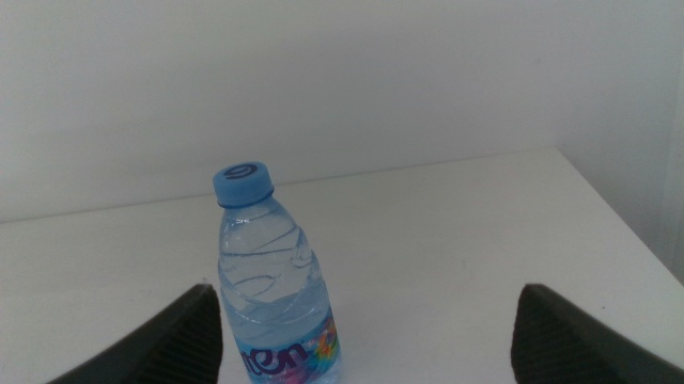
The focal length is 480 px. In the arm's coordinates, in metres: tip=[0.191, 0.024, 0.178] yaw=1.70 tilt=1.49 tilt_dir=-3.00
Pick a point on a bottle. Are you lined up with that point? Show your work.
Bottle: at (274, 291)
Going straight down, the gripper lands: below the image
Error right in the image ≈ -0.060 m
Error up in the image ≈ 0.136 m
Image right, in the arm's axes = (cos(yaw), sin(yaw)) = (cos(1.70), sin(1.70)) = (-0.129, 0.992)
Image up, in the arm's axes = (-sin(yaw), cos(yaw)) = (-0.992, -0.129)
Move = error right × image right + error up × image up = -0.060 × (-0.129, 0.992) + 0.136 × (-0.992, -0.129) = (-0.127, -0.077) m
Goal = tip + move = (0.191, 0.024) + (-0.127, -0.077) = (0.064, -0.053) m
Distance to move = √((-0.127)² + (-0.077)²) = 0.149 m
Lined up (within 0.02 m)? 0.149 ≥ 0.02, so no
